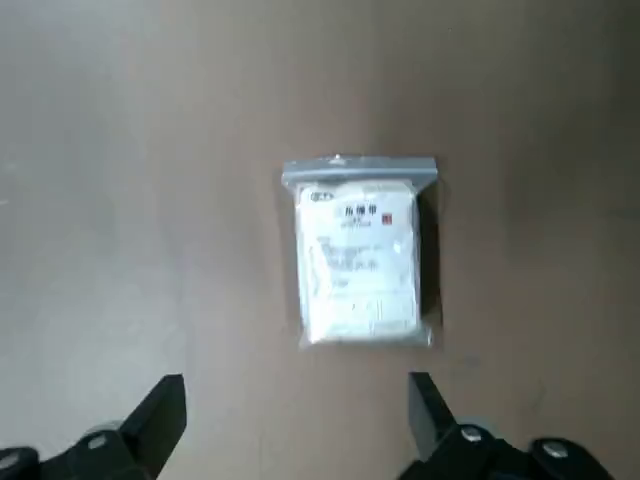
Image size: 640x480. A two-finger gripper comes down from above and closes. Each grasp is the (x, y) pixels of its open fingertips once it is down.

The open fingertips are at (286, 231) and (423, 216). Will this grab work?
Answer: Yes

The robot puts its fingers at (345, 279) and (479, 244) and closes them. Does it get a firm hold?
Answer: No

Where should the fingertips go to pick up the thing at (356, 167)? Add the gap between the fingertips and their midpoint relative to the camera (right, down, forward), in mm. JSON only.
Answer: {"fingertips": [[291, 263], [423, 228]], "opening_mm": 90, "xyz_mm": [23, 3, 256]}

